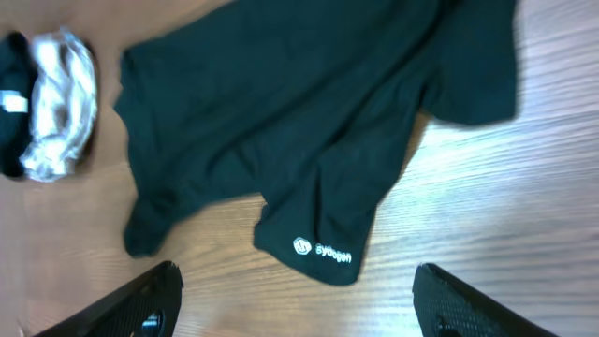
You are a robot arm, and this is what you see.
Distance of point (399, 86) from the lens?
=> It's 307 mm away.
Say the depth of point (153, 109).
=> It's 507 mm away.
Estimate depth: point (304, 131).
=> The depth is 359 mm.
which one closer to camera, point (131, 126) or point (485, 151)?
=> Point (485, 151) sits closer.
What's the depth of point (449, 245) in this frame?
=> Depth: 290 mm.
